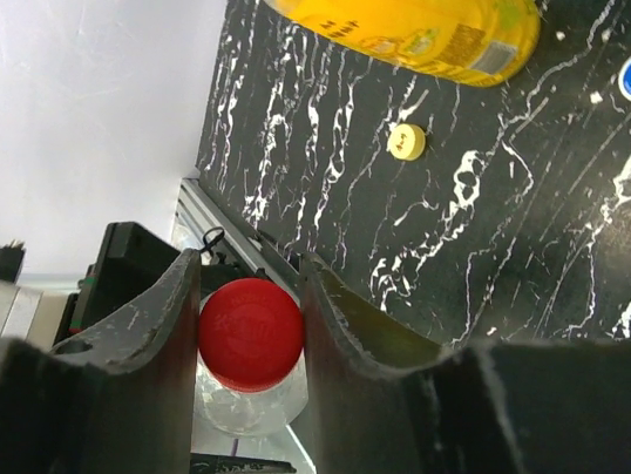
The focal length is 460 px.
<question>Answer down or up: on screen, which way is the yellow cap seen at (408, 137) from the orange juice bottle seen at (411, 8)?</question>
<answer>down</answer>
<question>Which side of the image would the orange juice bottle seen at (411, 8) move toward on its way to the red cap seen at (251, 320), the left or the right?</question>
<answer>left</answer>
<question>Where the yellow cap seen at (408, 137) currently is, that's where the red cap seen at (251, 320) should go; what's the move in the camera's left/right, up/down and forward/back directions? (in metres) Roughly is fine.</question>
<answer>right by 0.13 m, up by 0.09 m, forward by 0.26 m</answer>
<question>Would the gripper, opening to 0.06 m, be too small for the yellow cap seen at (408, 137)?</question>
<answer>no</answer>
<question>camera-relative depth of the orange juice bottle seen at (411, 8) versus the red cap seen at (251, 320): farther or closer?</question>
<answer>farther</answer>
